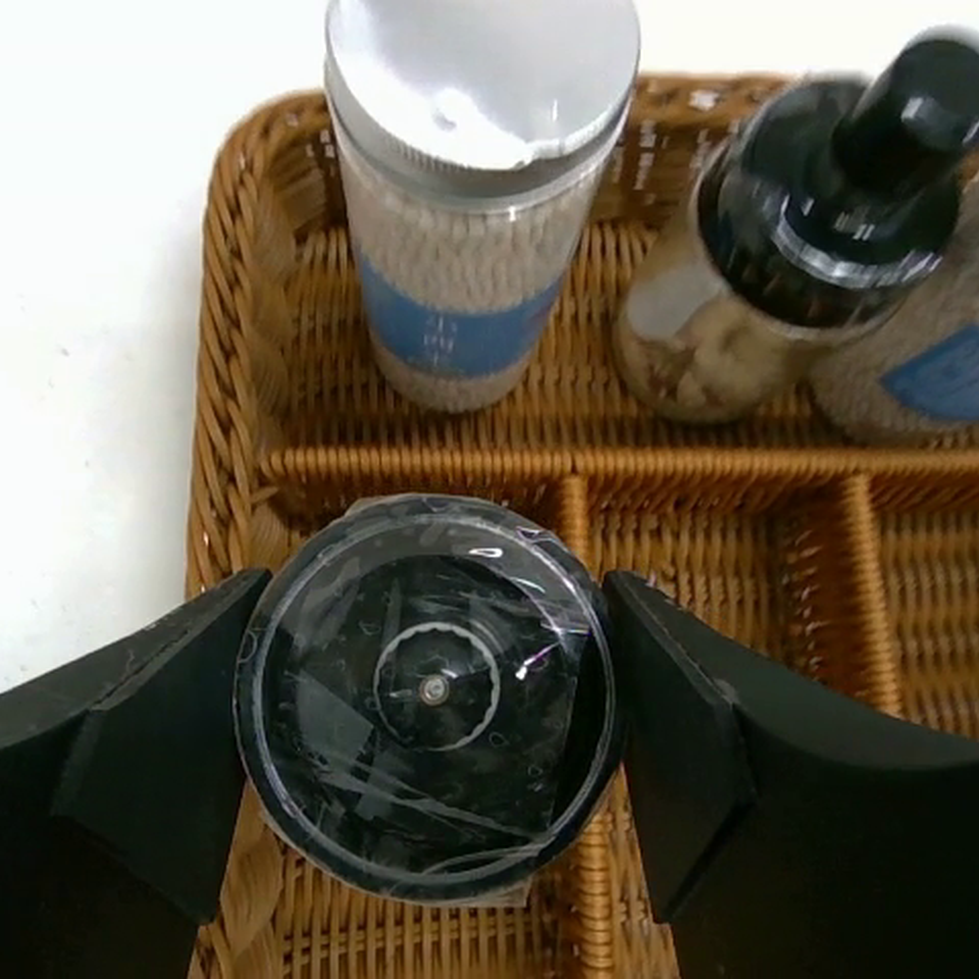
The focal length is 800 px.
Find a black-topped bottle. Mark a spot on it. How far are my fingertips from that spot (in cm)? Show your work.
Where the fingertips would meet: pixel (437, 589), depth ≈ 14.9 cm
Black-topped bottle: pixel (818, 215), depth ≈ 18.0 cm
Forward = object depth − fingertip depth = 18.0 − 14.9 = 3.1 cm
Right of the fingertips ≈ 8.6 cm
Down from the fingertips ≈ -8.2 cm
Total distance = √(forward² + right² + down²) = √(3.1² + 8.6² + (-8.2)²) = 12.3 cm
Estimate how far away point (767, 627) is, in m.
0.269
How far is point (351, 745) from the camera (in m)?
0.116
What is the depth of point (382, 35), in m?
0.140
